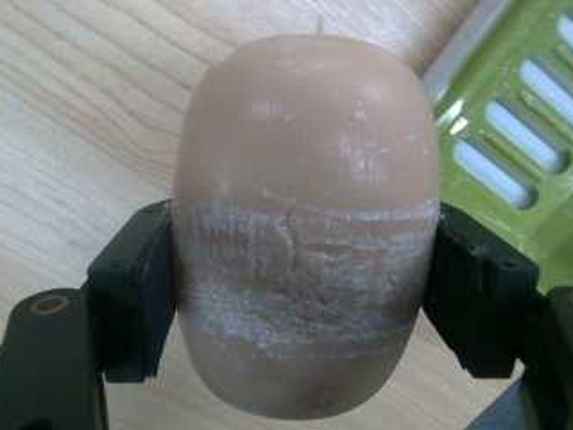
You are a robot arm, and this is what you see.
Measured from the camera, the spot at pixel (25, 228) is 6.0 inches away.
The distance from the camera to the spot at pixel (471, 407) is 7.9 inches.
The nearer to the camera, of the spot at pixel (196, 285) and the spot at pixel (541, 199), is the spot at pixel (196, 285).
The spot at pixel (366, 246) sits 2.8 inches from the camera.
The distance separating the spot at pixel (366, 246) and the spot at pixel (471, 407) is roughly 7.0 inches.
